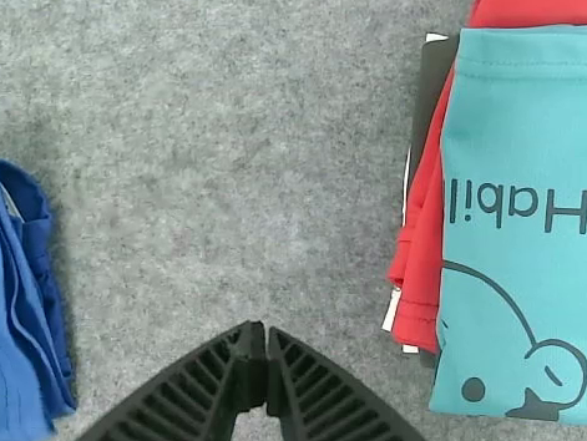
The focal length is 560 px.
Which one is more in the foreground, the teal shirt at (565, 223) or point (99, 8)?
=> the teal shirt at (565, 223)
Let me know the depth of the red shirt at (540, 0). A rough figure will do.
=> 0.25 m
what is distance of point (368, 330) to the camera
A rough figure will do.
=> 0.30 m
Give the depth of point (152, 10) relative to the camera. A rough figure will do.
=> 0.32 m
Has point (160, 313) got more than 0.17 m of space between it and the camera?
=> yes
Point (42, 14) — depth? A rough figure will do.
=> 0.32 m
